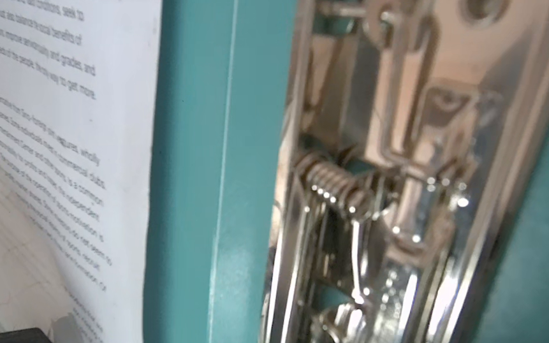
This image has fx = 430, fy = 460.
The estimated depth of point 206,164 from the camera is 10 centimetres.
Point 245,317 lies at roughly 10 centimetres from the camera.
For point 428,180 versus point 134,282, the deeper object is point 134,282.
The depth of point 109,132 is 12 centimetres.
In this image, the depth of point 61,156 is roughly 15 centimetres.
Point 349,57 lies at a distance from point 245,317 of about 6 centimetres.
